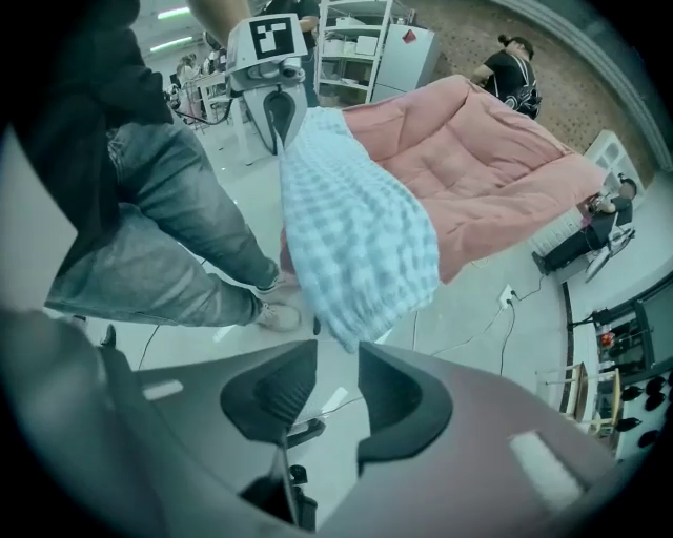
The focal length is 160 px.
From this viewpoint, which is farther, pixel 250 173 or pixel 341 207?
pixel 250 173

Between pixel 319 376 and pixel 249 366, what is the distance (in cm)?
66.7

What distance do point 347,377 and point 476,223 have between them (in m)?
0.696

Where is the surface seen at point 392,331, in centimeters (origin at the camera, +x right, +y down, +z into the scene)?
(24.4, 32.2, 69.5)

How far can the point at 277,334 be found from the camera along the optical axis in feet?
2.076

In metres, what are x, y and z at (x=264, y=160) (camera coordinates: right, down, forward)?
(-0.711, -0.961, 1.228)

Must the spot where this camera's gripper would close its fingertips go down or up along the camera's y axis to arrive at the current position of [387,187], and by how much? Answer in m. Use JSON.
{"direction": "up", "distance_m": 0.156}

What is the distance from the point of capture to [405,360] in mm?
75

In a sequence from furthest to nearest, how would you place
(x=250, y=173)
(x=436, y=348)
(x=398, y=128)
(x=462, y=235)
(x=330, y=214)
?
(x=250, y=173) → (x=436, y=348) → (x=398, y=128) → (x=462, y=235) → (x=330, y=214)

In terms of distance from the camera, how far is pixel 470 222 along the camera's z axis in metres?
0.190

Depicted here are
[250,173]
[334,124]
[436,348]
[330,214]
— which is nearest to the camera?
[330,214]

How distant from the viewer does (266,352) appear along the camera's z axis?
0.262 feet

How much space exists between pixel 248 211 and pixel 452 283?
140.0 cm

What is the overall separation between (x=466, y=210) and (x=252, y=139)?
2.200 meters

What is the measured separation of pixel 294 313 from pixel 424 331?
63.6cm

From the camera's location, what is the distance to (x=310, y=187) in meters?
0.188

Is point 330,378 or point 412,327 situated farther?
point 412,327

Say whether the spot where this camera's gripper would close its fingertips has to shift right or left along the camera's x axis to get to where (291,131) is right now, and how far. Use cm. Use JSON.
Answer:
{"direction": "left", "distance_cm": 6.8}

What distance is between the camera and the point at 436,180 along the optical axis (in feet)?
1.460

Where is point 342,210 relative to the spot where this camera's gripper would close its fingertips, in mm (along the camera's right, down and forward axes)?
(8, -110, 57)

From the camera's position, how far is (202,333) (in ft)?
1.877

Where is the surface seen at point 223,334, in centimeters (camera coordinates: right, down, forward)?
(-53.9, 32.6, 59.0)

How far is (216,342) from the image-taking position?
568 mm

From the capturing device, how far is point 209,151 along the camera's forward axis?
1281mm

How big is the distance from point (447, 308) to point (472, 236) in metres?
0.772

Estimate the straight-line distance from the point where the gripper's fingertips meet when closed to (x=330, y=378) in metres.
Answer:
0.638

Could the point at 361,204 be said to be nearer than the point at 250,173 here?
Yes
